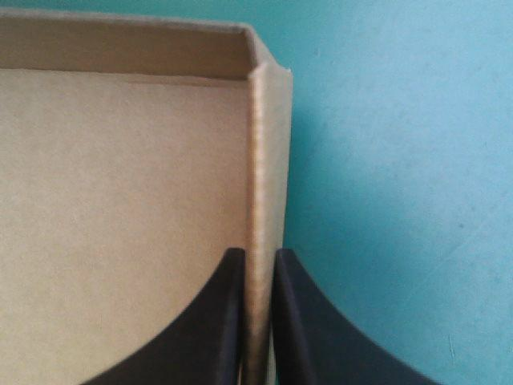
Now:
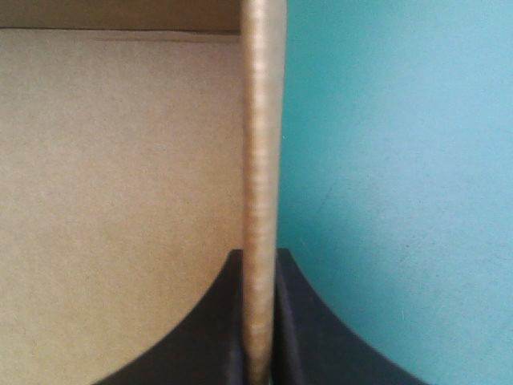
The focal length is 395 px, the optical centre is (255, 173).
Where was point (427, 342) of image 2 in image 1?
[484, 374]
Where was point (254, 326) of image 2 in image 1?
moved
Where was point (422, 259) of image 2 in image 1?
[483, 234]
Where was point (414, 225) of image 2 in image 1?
[470, 174]
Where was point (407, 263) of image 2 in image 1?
[455, 241]
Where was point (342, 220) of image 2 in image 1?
[339, 167]
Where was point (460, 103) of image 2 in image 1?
out of view
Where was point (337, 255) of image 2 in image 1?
[329, 228]
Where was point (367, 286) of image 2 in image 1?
[382, 281]
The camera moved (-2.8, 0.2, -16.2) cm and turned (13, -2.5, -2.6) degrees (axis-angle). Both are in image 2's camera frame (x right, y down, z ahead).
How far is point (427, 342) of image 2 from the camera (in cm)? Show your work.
Same point in image 1: (484, 374)
Lens distortion: small
Without the rotation = (484, 374) rotated by (-13, 2.5, 2.6) degrees = (536, 527)
Disparity in y = 527 - 342 = 185 px
Pixels from centre = 527 - 173 = 354 px
Depth = (focal length · move down - pixels from centre · move ahead) / disparity = (395 · 0.2 - 354 · (-16.2)) / 185 = (79 - (-5734.8)) / 185 = 5813.8 / 185 = 31.4 cm
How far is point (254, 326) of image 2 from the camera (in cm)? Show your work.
Same point in image 1: it moved, so can't triangulate
Depth by eye ≈ 8.1 cm
